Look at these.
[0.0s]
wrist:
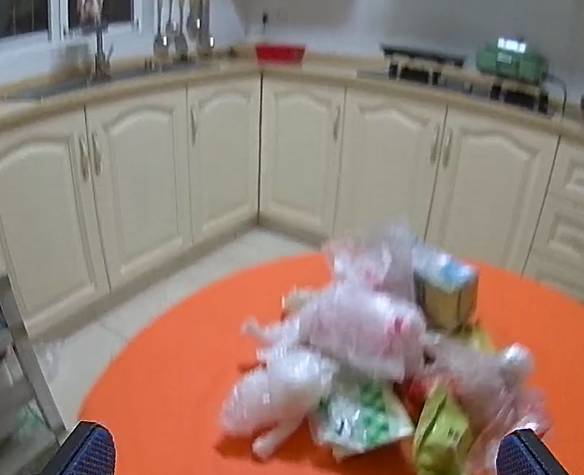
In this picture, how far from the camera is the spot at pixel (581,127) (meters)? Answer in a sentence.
In this image, the depth of the spot at pixel (581,127) is roughly 1.45 meters.
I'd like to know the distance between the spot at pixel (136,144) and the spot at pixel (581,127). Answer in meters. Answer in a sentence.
The Euclidean distance from the spot at pixel (136,144) to the spot at pixel (581,127) measures 1.57 meters.
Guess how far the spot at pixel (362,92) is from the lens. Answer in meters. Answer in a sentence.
Seen from the camera, the spot at pixel (362,92) lies at a depth of 1.89 meters.
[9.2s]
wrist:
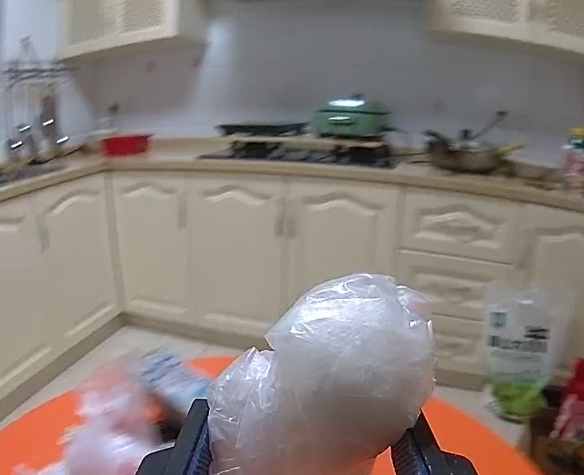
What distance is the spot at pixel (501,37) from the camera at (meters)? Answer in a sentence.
The depth of the spot at pixel (501,37) is 1.55 meters.
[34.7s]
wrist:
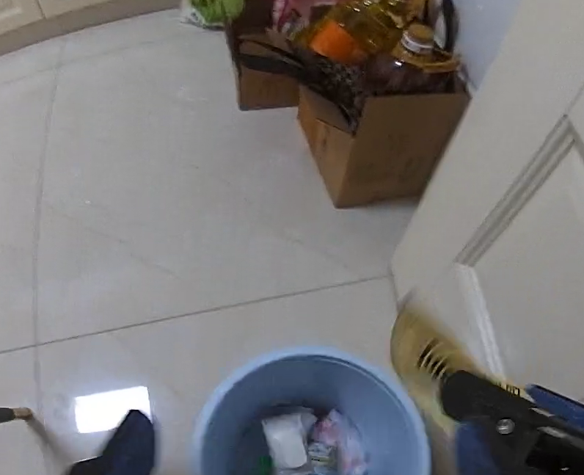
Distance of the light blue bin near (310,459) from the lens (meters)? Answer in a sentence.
From where the picture was taken, the light blue bin near (310,459) is about 0.63 meters away.
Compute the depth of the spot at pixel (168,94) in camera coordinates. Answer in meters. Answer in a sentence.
From where the picture was taken, the spot at pixel (168,94) is about 1.10 meters away.
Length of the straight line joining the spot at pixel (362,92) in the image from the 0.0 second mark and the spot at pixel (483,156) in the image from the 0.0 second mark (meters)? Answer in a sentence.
In the real scene, the spot at pixel (362,92) in the image from the 0.0 second mark and the spot at pixel (483,156) in the image from the 0.0 second mark are separated by 0.56 meters, point to point.
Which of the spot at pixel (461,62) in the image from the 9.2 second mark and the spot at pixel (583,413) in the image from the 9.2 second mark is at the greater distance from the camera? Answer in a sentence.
Of the spot at pixel (461,62) in the image from the 9.2 second mark and the spot at pixel (583,413) in the image from the 9.2 second mark, the more remote from the camera is the spot at pixel (461,62) in the image from the 9.2 second mark.
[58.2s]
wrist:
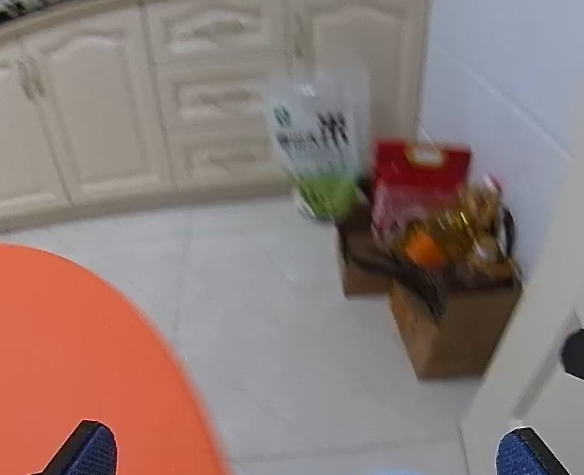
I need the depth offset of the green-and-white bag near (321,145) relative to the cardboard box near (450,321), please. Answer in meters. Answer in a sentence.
The depth of the green-and-white bag near (321,145) minus the depth of the cardboard box near (450,321) comes out to 0.48 meters.
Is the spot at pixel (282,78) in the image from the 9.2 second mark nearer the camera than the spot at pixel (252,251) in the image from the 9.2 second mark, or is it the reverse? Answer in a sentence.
Weighing the spot at pixel (282,78) in the image from the 9.2 second mark against the spot at pixel (252,251) in the image from the 9.2 second mark for camera distance, the nearer is the spot at pixel (252,251) in the image from the 9.2 second mark.
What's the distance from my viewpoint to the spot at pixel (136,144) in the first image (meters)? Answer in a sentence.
The spot at pixel (136,144) in the first image is at a depth of 1.46 meters.
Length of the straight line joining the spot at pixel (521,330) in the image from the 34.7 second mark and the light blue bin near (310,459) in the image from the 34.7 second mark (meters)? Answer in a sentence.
Between the spot at pixel (521,330) in the image from the 34.7 second mark and the light blue bin near (310,459) in the image from the 34.7 second mark, the distance is 0.36 meters.
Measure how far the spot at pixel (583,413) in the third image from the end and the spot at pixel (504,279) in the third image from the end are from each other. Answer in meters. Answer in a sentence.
In the real scene, the spot at pixel (583,413) in the third image from the end and the spot at pixel (504,279) in the third image from the end are separated by 0.60 meters, point to point.
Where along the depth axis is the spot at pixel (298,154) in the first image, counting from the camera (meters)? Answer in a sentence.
The spot at pixel (298,154) in the first image appears at a camera distance of 2.17 meters.
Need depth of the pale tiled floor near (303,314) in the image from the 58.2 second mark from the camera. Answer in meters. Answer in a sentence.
The distance between the lens and the pale tiled floor near (303,314) in the image from the 58.2 second mark is 1.28 meters.
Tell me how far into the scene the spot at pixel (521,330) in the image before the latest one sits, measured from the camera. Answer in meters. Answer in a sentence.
The camera sees the spot at pixel (521,330) in the image before the latest one at a depth of 0.45 meters.
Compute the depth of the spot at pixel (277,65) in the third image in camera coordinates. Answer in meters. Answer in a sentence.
The camera depth at the spot at pixel (277,65) in the third image is 0.76 meters.
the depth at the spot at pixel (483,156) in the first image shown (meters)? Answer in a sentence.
From the look of it, the spot at pixel (483,156) in the first image shown is 1.70 meters from the camera.
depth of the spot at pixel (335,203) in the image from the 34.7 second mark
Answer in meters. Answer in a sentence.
The depth of the spot at pixel (335,203) in the image from the 34.7 second mark is 0.94 meters.
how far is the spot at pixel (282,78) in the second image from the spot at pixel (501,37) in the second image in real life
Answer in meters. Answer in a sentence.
The spot at pixel (501,37) in the second image and the spot at pixel (282,78) in the second image are 1.05 meters apart.
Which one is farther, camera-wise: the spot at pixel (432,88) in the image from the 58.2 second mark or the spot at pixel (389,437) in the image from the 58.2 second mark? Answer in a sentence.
Of the spot at pixel (432,88) in the image from the 58.2 second mark and the spot at pixel (389,437) in the image from the 58.2 second mark, the more remote from the camera is the spot at pixel (432,88) in the image from the 58.2 second mark.
